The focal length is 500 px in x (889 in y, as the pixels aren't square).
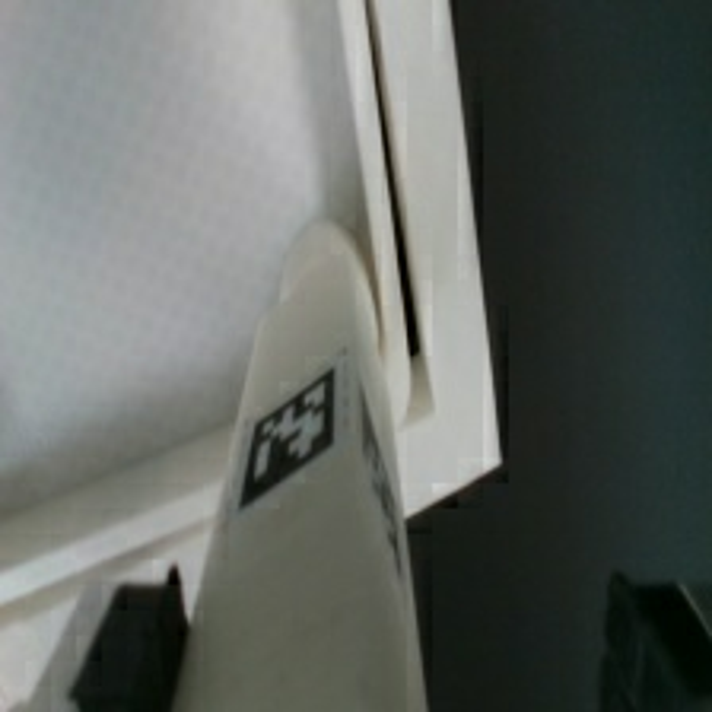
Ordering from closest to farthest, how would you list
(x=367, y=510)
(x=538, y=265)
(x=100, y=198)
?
(x=367, y=510), (x=100, y=198), (x=538, y=265)

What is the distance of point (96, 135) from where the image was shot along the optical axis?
170 millimetres

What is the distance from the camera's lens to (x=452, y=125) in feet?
0.503

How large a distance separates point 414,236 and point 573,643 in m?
0.150

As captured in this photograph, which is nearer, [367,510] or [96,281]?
[367,510]

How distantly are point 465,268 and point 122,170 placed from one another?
0.118 meters

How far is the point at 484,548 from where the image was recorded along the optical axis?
0.221m

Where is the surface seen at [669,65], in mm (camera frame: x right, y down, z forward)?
(112, -58, 183)

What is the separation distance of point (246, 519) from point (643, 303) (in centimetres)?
18.4

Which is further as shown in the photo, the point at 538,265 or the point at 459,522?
the point at 459,522

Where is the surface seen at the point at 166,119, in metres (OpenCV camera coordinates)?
(-0.066, -0.044, 0.171)

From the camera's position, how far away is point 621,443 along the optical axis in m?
0.216

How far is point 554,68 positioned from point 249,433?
0.141 meters

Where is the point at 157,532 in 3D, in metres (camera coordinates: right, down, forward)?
(-0.073, 0.037, 0.180)

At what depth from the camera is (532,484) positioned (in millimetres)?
216

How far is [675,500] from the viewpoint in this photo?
0.225 metres

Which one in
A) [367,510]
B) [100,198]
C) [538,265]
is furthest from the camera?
[538,265]

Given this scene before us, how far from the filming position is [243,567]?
7.9 cm

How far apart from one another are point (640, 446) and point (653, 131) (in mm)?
76

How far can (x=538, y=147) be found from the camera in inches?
7.29

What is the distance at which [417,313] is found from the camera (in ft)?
0.556

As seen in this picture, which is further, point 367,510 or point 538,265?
point 538,265
